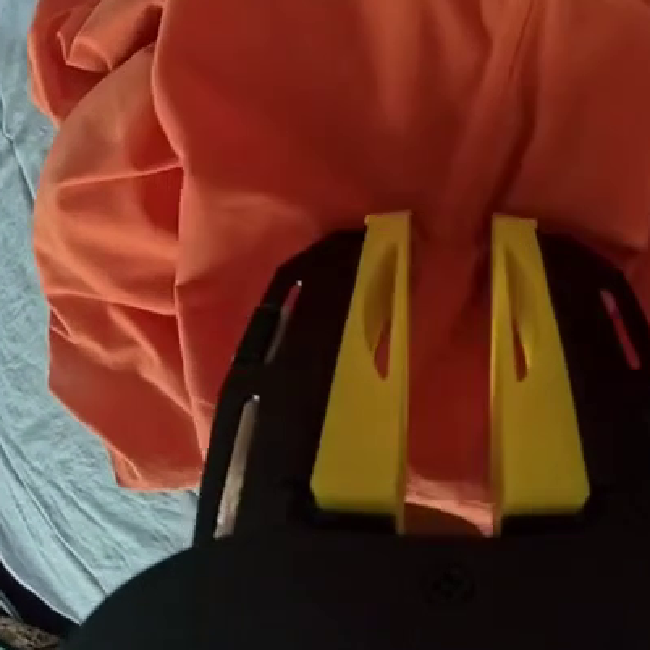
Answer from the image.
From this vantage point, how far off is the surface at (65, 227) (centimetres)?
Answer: 22.9 cm
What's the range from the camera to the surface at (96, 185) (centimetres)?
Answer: 20.8 cm
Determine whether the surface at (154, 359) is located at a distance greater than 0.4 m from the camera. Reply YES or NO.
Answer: NO
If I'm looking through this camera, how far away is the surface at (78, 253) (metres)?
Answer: 0.245 m
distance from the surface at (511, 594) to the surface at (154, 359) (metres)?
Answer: 0.294 m
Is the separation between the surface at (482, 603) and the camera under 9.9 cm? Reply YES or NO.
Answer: YES
